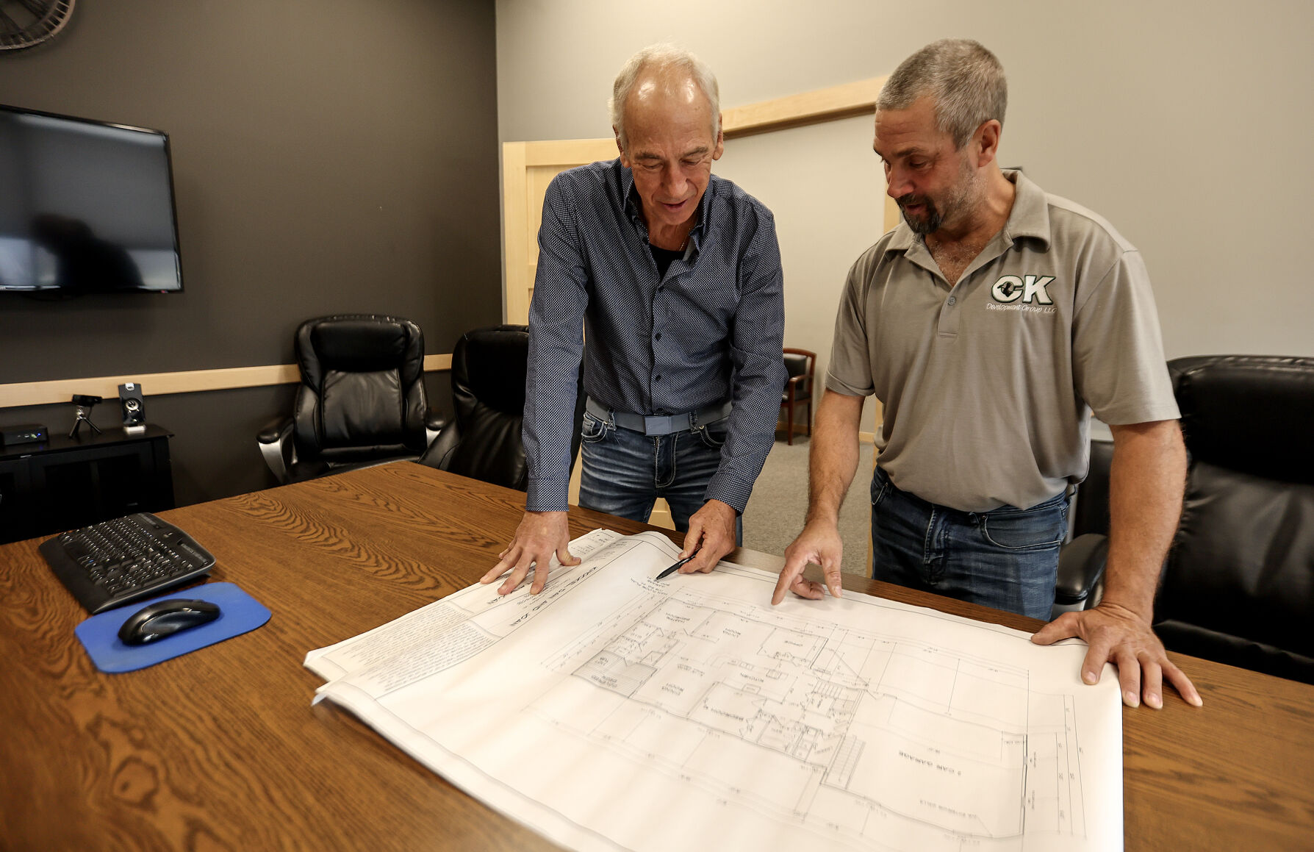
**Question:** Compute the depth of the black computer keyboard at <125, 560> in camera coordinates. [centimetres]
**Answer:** 101.6 cm

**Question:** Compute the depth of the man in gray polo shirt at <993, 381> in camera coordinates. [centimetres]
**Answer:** 106.8 cm

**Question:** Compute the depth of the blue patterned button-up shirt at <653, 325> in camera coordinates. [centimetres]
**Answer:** 128.1 cm

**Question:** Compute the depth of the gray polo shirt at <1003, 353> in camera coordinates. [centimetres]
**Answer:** 105.6 cm

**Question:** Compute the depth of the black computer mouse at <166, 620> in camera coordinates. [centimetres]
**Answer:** 85.5 cm

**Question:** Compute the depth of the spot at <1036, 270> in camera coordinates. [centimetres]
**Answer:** 103.2 cm

